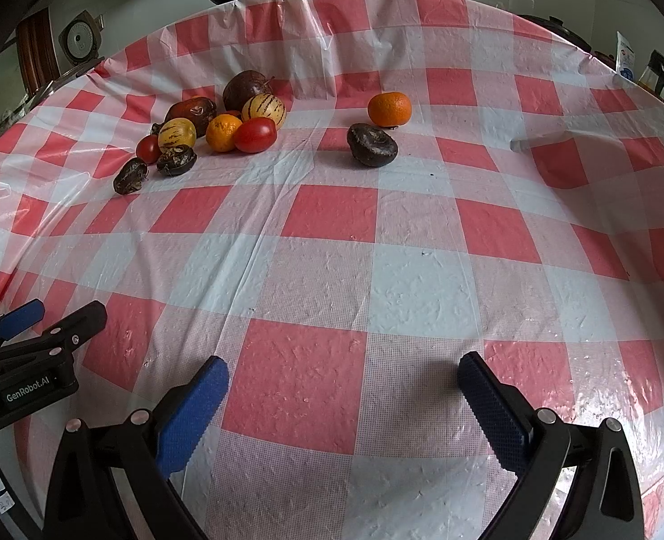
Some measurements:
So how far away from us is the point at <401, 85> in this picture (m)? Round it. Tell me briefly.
The point at <401, 85> appears at a camera distance of 0.27 meters.
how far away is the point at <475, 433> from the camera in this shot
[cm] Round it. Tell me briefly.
The estimated depth of the point at <475, 433> from the camera is 9 centimeters.
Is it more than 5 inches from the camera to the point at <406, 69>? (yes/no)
yes
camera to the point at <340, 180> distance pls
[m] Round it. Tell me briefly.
The camera sees the point at <340, 180> at a depth of 0.20 meters.
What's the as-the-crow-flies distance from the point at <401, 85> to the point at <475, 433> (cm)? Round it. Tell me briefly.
The point at <475, 433> lies at a distance from the point at <401, 85> of about 34 centimeters.
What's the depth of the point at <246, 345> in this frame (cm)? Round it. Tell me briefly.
From the viewpoint of this photo, the point at <246, 345> is 12 centimeters away.
